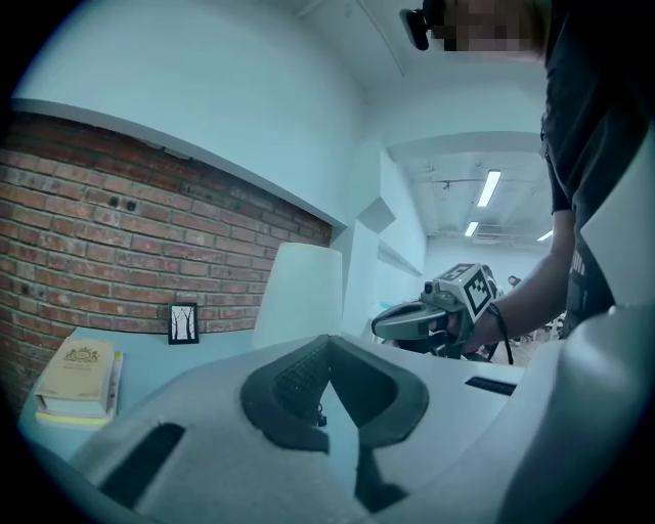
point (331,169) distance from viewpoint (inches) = 34.5
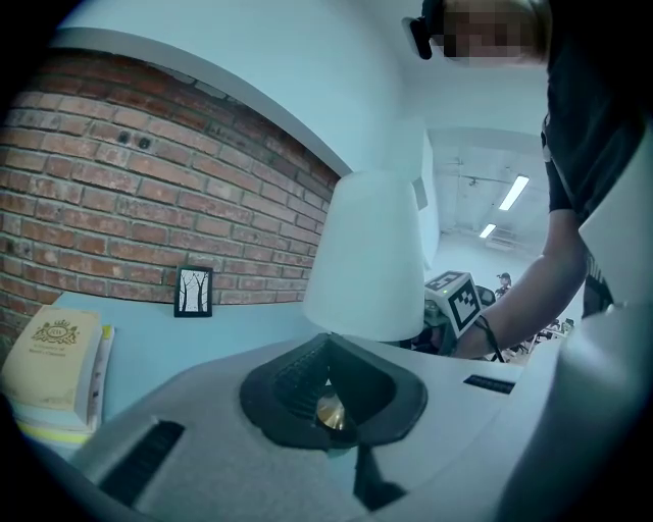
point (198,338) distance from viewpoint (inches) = 11.7
